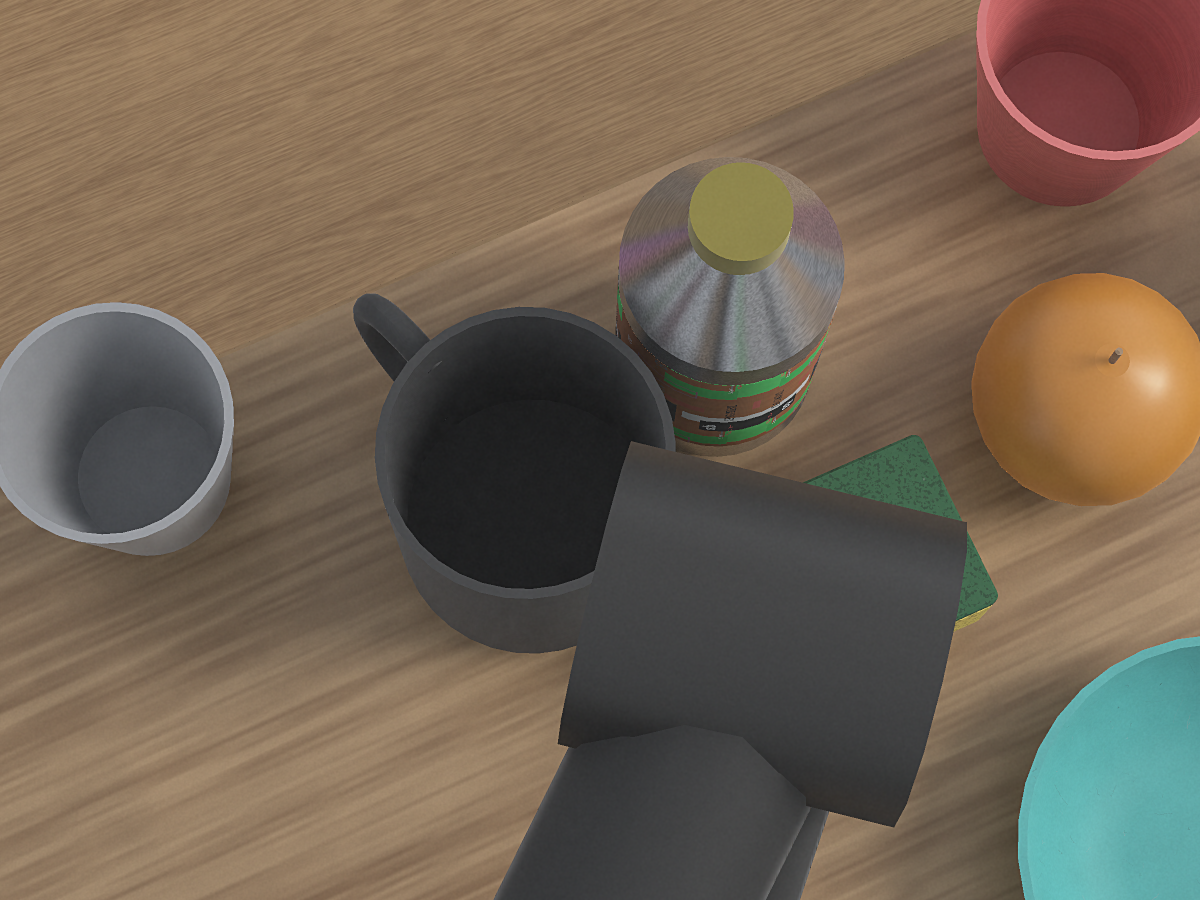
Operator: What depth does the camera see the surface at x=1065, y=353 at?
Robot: 78.2cm
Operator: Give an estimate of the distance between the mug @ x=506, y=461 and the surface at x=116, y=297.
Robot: 90.7cm
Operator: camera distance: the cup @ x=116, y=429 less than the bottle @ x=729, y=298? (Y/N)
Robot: N
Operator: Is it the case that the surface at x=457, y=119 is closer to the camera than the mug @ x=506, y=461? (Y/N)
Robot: N
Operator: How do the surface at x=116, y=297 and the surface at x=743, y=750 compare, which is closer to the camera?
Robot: the surface at x=743, y=750
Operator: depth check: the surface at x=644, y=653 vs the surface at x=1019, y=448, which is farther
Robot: the surface at x=1019, y=448
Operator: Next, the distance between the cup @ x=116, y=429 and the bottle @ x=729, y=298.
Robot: 24.0cm
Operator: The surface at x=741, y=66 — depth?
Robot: 173.2cm
